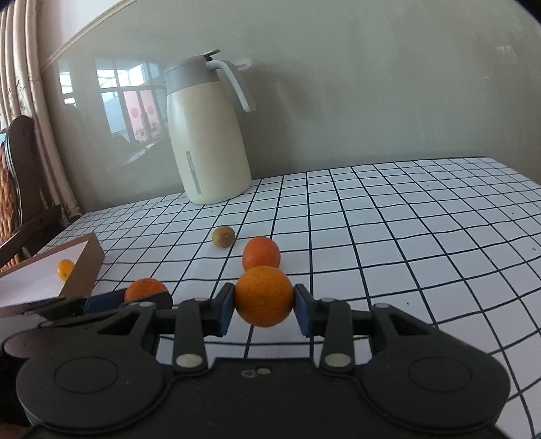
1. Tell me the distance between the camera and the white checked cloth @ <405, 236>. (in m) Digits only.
0.25
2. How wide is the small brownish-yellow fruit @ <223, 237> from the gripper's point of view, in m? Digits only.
0.03
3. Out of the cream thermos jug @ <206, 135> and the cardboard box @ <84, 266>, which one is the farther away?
cream thermos jug
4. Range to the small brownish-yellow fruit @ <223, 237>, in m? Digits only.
0.29
